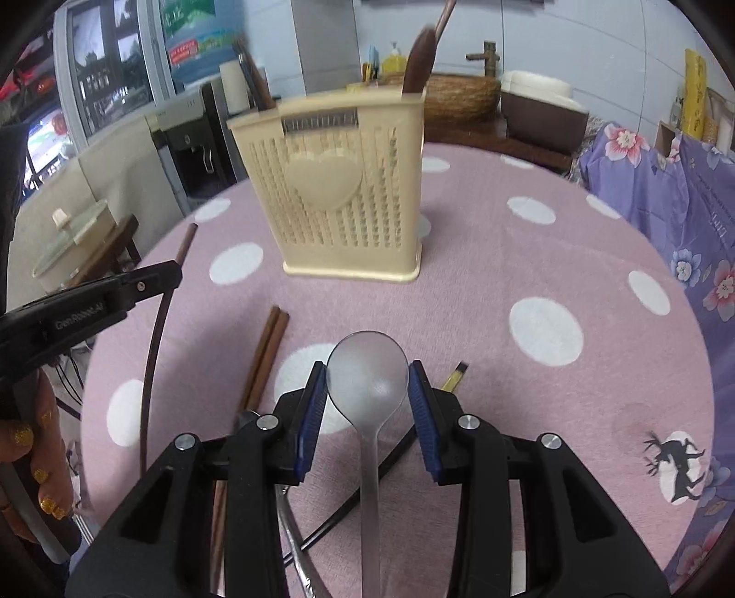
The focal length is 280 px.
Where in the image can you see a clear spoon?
[367, 382]

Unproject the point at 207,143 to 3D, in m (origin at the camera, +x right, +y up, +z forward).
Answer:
(-0.506, 0.486, 0.690)

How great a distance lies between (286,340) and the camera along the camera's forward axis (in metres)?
0.220

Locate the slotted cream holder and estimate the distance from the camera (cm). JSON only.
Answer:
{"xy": [342, 193], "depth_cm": 19.6}

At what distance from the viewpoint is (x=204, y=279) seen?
287 millimetres

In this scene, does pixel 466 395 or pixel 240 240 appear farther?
pixel 240 240

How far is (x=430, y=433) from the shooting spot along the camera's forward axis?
0.077 m

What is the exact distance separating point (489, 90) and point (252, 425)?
0.866 m

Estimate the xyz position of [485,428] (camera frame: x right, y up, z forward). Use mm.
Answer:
(35, -39, 72)

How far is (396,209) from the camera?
0.201m

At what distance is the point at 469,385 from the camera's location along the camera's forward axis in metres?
0.178

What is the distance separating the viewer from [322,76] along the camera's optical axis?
0.763 m

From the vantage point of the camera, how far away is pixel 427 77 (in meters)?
0.131

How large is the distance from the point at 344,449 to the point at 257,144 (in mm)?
217

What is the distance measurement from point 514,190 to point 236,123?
14.67 inches

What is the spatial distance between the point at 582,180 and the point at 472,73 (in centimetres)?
63.3

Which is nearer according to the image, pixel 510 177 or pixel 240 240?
pixel 240 240

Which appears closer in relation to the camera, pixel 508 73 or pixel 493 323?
pixel 493 323

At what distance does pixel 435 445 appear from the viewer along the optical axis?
71mm
